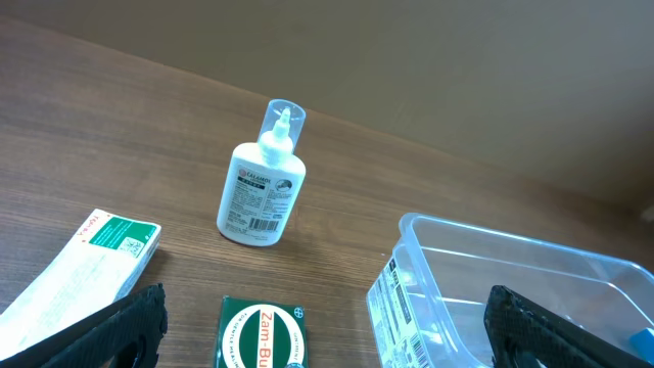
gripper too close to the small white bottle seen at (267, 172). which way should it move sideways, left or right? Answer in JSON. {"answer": "right"}
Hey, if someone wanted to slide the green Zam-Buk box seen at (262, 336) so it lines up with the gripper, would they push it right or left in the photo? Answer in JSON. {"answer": "right"}
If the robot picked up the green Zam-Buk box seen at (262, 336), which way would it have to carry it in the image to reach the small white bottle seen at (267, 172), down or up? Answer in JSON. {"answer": "up"}
